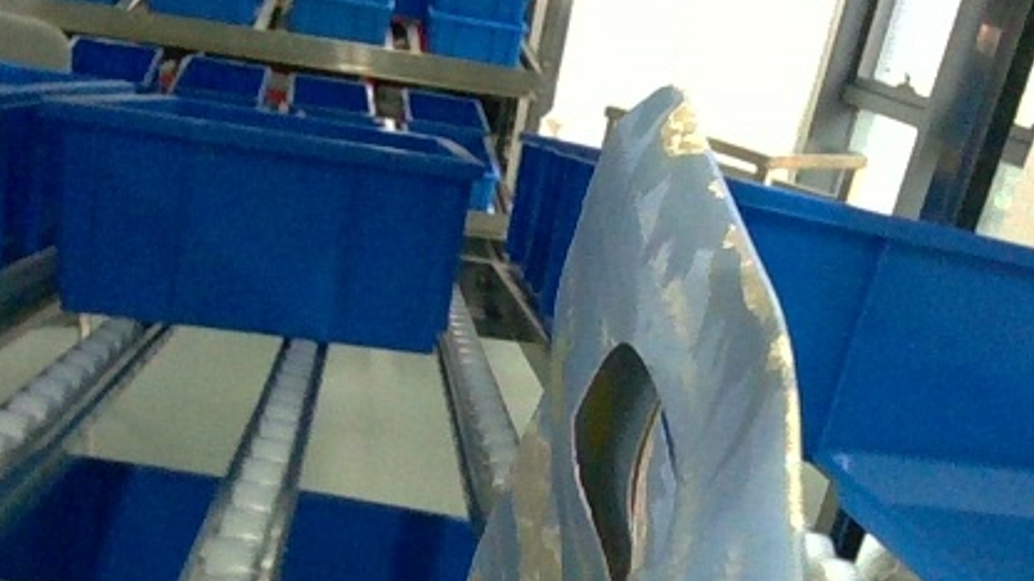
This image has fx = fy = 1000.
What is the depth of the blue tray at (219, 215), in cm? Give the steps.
True span ≈ 29.4 cm
Opposite edges: (64, 196), (459, 245)
Apparent span = √((459 - 64)² + (245 - 196)²) = 398 px
Distance = focal length × true span / apparent span = 1000 × 29.4 / 398 = 73.9 cm
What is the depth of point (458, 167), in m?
0.763
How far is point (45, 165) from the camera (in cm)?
76.2
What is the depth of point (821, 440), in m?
0.602
